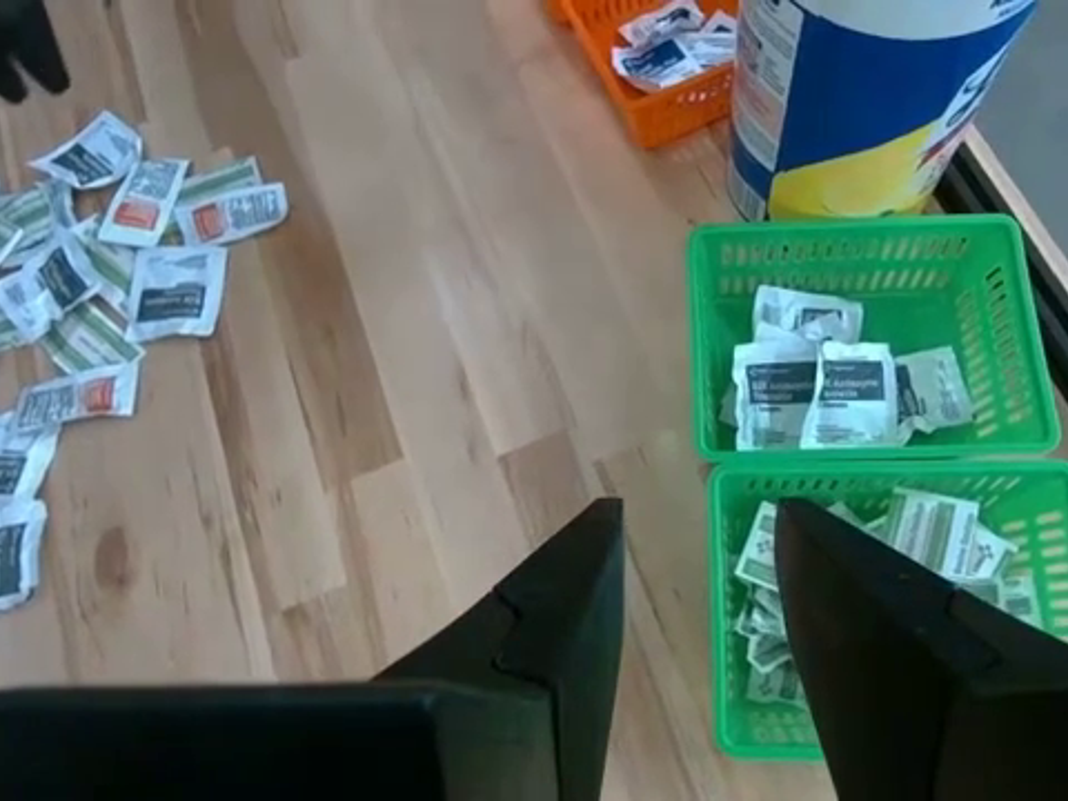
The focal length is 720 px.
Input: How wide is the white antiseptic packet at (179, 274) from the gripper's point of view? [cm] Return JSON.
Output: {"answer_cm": 5.2}
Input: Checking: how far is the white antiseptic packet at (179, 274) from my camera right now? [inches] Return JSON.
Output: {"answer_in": 15.8}
